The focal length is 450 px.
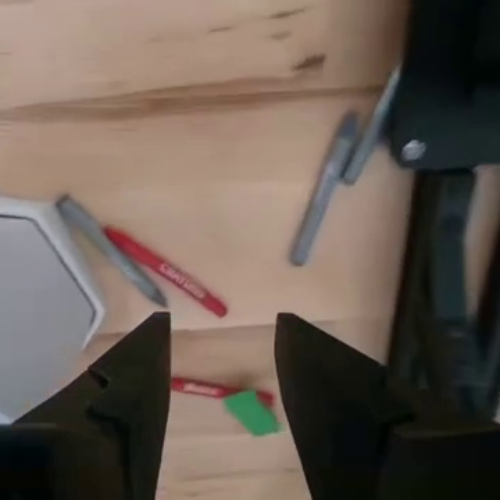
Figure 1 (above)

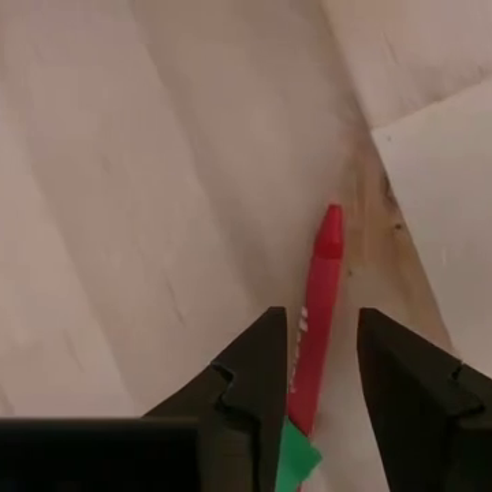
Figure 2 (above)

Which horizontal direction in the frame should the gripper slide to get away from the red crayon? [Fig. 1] Right.
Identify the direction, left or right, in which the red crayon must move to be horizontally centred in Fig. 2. Left.
